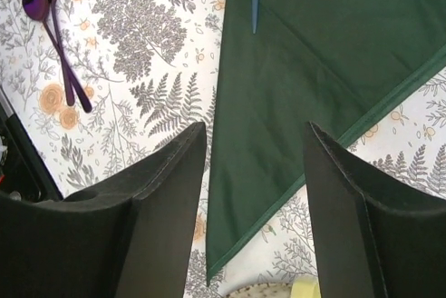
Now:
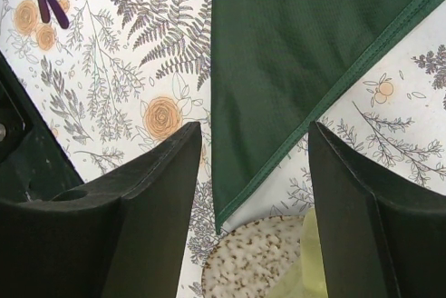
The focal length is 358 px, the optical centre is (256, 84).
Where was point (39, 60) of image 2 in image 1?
[60, 137]
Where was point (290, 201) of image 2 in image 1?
[274, 270]
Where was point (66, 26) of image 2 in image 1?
[89, 111]
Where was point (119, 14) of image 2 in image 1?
[138, 105]
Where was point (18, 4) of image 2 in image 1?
[45, 86]
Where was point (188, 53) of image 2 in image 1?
hidden
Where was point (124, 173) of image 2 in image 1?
on the gripper
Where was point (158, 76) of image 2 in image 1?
hidden
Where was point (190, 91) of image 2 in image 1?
hidden
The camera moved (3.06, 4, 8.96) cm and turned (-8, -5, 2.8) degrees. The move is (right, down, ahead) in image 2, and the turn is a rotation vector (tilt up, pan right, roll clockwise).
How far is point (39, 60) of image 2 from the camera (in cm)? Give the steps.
In image 1: (60, 137)
Lens distortion: small
Corrected for the turn = (60, 137) rotated by (8, 5, -2.8) degrees = (102, 94)
Shift in x = 102 - 39 = 63 px
Pixels from centre = 102 - 256 = -154 px
Depth = (focal length · move right - pixels from centre · move ahead) / shift = (358 · 3.06 - (-154) · 8.96) / 63 = (1095.48 - (-1379.84)) / 63 = 2475.32 / 63 = 39.3 cm
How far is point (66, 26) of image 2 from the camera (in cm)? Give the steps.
In image 1: (89, 111)
Lens distortion: small
Corrected for the turn = (89, 111) rotated by (8, 5, -2.8) degrees = (126, 68)
Shift in x = 126 - 66 = 60 px
Pixels from centre = 126 - 256 = -130 px
Depth = (focal length · move right - pixels from centre · move ahead) / shift = (358 · 3.06 - (-130) · 8.96) / 60 = (1095.48 - (-1164.8)) / 60 = 2260.28 / 60 = 37.7 cm
